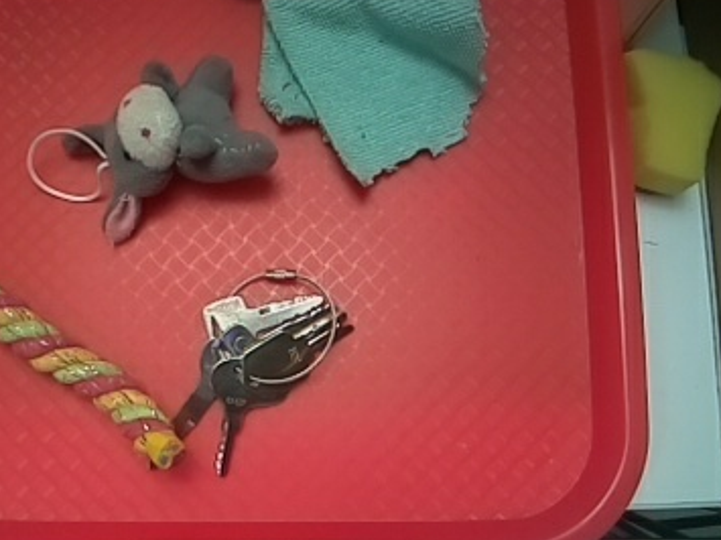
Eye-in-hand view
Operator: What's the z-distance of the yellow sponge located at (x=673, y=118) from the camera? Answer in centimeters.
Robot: Estimated at 27.9 centimeters.
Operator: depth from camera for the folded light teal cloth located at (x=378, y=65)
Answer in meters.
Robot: The camera is 0.293 meters from the folded light teal cloth located at (x=378, y=65).
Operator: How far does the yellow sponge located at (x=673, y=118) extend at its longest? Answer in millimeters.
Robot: Maybe 60 millimeters.
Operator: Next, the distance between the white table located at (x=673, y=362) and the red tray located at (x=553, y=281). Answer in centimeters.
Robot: It comes to 6.4 centimeters.
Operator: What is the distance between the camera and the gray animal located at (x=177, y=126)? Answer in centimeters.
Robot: 26.0 centimeters, roughly.
